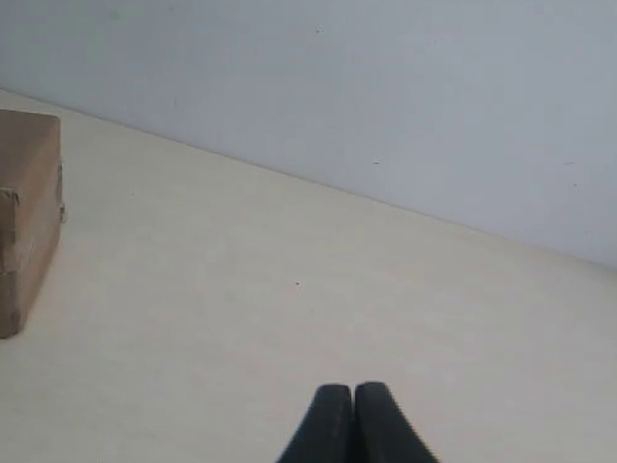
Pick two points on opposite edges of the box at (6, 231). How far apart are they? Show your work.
Real size ≈ 15.3 cm
Opposite edges: (6, 109), (6, 337)
Size in pixels = 337 − 109 = 228 px
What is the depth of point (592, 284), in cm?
62.9
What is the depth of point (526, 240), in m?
0.67
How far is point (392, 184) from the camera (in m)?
0.68
